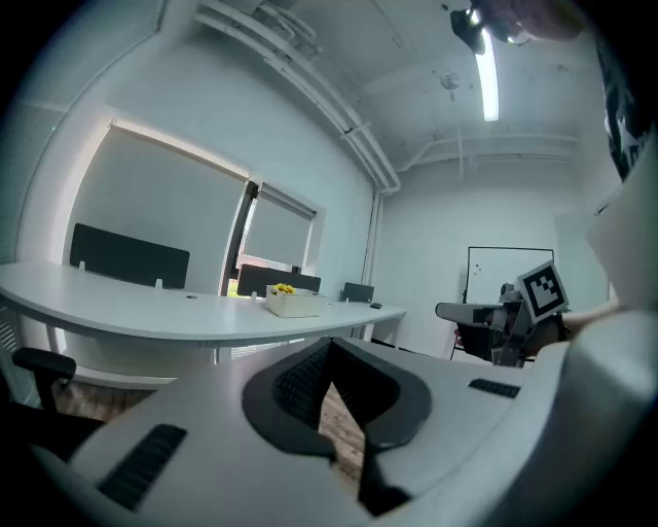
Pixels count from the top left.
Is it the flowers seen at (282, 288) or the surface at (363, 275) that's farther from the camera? surface at (363, 275)
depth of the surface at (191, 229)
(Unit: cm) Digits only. 86
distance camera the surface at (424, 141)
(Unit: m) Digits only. 1.98
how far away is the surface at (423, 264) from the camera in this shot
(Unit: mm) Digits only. 2178
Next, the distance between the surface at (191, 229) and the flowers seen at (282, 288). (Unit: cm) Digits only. 78
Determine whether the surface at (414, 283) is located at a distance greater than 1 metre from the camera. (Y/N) Y.
